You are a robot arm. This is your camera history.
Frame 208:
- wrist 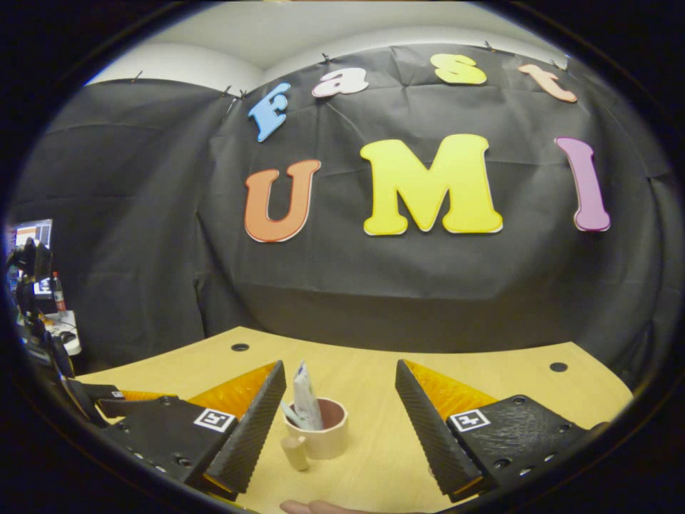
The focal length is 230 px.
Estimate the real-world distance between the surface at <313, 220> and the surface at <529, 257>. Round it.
~23 inches

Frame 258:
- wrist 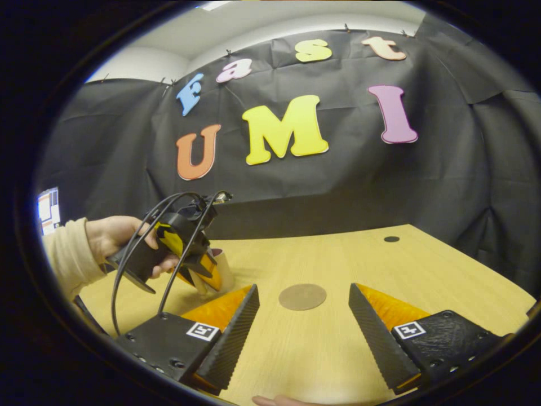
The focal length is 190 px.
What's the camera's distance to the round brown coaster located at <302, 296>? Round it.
~12 inches

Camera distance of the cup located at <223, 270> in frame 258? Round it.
~14 inches

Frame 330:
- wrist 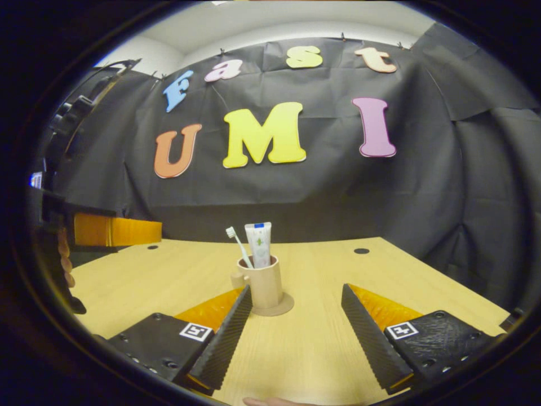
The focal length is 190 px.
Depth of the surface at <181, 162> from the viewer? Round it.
~31 inches

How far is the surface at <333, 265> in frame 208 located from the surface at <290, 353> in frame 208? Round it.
~11 inches

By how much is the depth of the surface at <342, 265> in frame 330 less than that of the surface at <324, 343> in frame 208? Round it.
7 inches

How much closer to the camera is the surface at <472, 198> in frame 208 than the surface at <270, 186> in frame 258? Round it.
10 inches

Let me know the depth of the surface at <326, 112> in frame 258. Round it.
~24 inches

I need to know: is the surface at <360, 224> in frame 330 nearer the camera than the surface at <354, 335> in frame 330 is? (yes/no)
no

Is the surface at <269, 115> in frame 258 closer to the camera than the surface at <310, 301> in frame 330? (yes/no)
no

